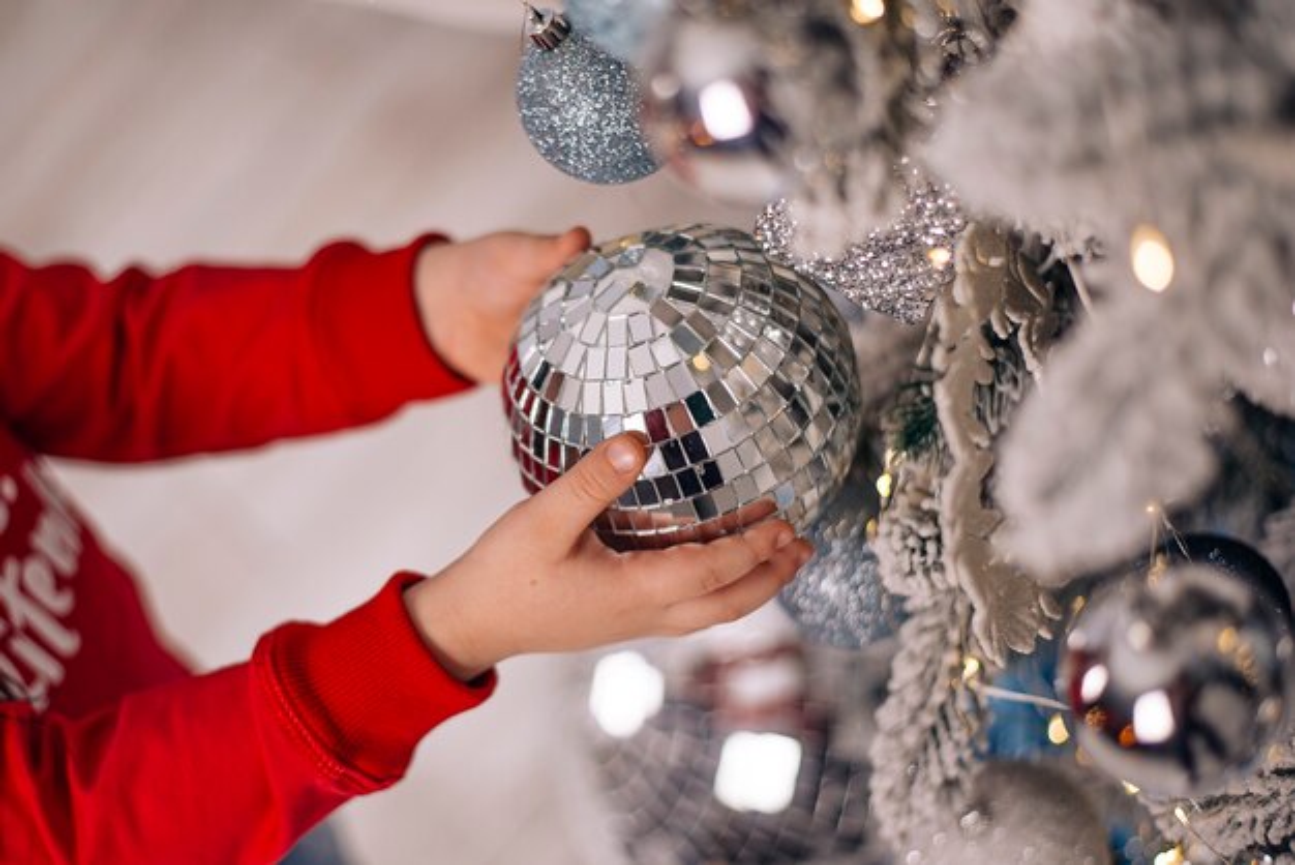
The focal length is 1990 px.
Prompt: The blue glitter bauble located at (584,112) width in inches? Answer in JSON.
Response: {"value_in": 2.4}

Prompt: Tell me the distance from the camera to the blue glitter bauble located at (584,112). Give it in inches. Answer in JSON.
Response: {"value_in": 28.0}

